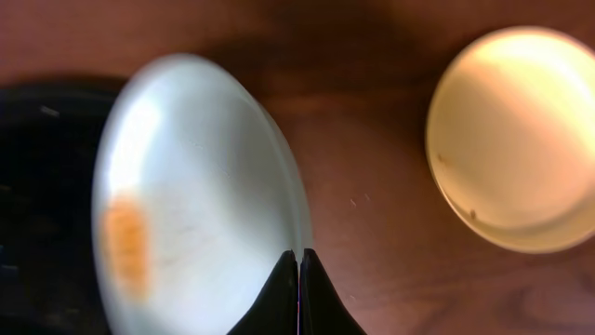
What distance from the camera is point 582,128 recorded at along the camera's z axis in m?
0.27

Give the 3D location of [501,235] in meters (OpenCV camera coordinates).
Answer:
(0.178, 0.060, 0.257)

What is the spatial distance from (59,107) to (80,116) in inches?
0.68

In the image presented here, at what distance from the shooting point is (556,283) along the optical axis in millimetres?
268

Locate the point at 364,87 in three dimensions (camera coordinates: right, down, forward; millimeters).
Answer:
(60, -68, 260)

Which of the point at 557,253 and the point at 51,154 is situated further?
the point at 557,253

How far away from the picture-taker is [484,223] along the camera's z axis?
0.857 ft

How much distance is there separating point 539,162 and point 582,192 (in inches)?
1.83

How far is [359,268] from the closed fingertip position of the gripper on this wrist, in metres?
0.18

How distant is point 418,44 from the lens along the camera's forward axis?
266 mm

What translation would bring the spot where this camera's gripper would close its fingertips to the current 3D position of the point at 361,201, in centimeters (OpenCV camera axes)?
(5.6, -0.5, 16.1)

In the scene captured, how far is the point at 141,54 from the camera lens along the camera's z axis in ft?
0.80

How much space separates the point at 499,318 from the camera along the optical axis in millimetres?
262

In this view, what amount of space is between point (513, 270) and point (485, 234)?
0.157 ft

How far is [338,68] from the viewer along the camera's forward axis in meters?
0.26

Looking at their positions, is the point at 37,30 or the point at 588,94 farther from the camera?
the point at 588,94

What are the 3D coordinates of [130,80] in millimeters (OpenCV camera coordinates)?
(-133, -69, 243)

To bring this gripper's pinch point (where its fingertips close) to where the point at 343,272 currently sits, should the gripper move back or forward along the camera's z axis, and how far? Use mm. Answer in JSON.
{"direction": "forward", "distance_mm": 158}

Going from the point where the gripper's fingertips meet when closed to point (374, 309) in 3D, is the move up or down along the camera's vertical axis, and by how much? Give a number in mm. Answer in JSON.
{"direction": "down", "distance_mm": 86}

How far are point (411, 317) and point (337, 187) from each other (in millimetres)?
128

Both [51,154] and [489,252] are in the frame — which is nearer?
[51,154]

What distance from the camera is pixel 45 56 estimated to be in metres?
0.24

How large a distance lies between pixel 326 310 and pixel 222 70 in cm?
22.8

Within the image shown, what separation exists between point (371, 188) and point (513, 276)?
15.2 centimetres

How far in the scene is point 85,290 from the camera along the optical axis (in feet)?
0.76
